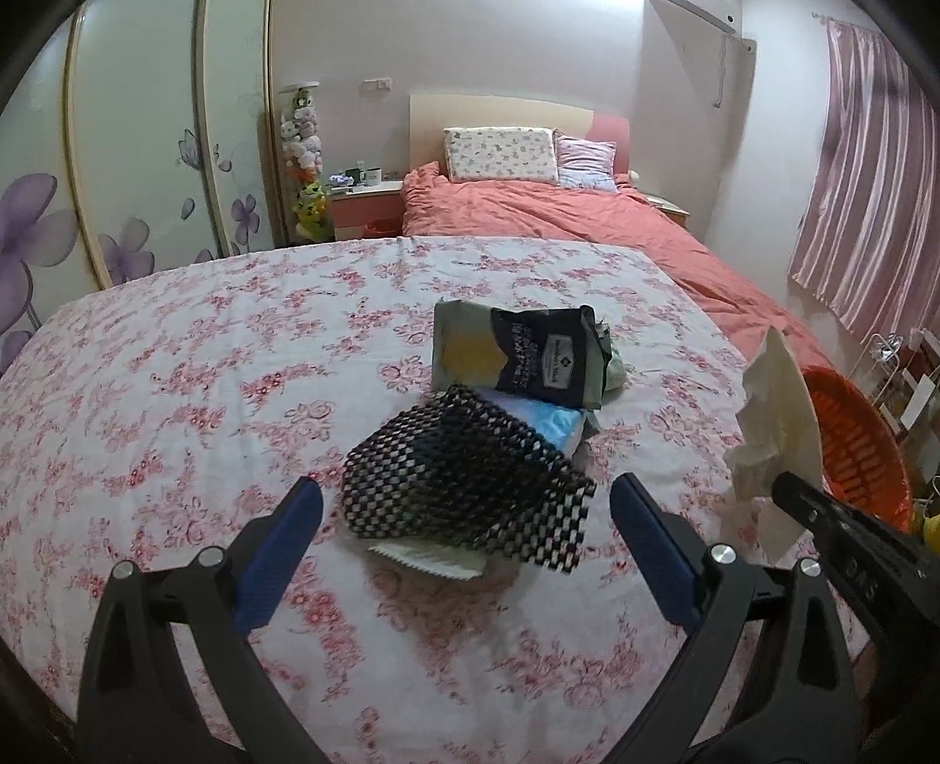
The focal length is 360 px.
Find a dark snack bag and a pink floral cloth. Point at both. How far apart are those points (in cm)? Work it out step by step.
Dark snack bag: pixel (553, 357), depth ~ 18.7 cm
Pink floral cloth: pixel (171, 401), depth ~ 21.6 cm
Difference in the image plane ~ 28.3 cm
Depth difference = 21.6 - 18.7 = 2.9 cm
Total distance = sqrt(difference in the image plane**2 + depth difference**2) = sqrt(28.3**2 + 2.9**2) = 28.4 cm
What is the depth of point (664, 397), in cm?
24.8
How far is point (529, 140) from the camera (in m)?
1.75
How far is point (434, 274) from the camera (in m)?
0.37
